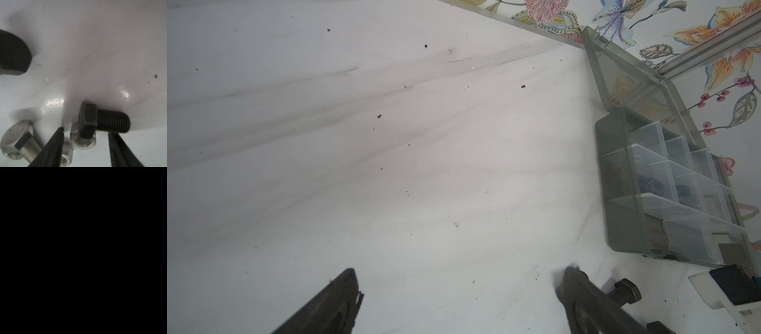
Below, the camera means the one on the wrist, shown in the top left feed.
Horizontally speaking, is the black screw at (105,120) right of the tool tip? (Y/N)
Y
